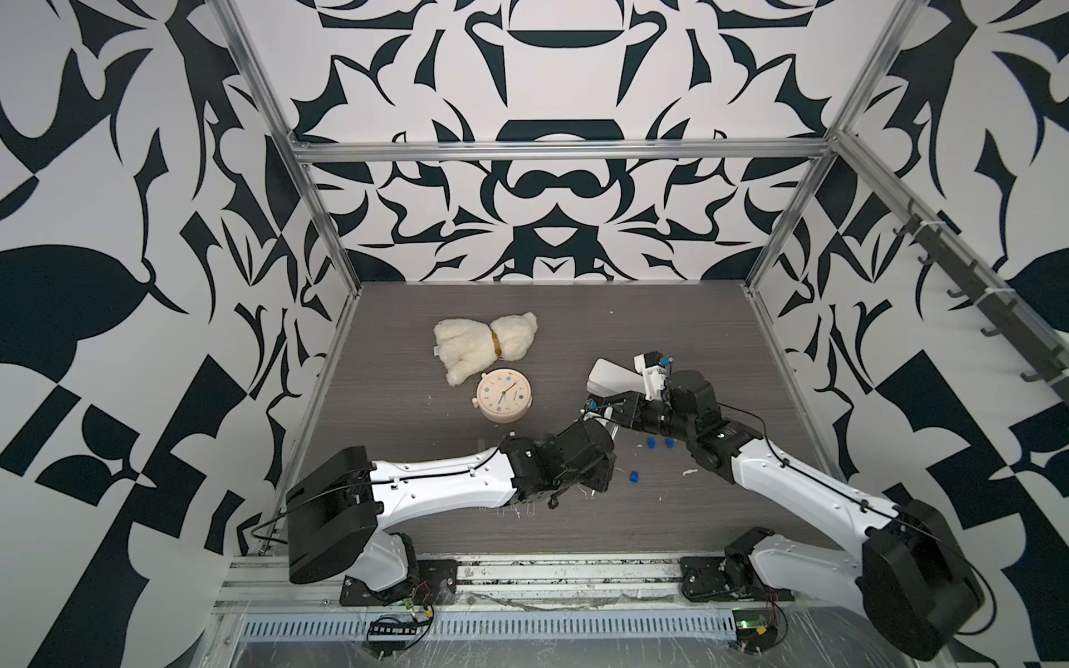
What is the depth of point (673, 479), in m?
0.875
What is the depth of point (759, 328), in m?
1.145
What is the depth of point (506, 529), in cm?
81.6
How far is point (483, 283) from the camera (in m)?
1.265
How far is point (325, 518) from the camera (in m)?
0.449
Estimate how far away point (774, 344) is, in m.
1.158
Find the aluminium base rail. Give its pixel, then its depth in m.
(628, 586), 0.756 m
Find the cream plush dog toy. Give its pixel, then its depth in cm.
(464, 347), 96.4 cm
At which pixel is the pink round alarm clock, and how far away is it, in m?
(504, 394), 0.969 m
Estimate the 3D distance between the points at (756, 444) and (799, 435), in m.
0.451
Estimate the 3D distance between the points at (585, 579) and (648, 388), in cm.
36.8
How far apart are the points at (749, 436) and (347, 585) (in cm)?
72.6
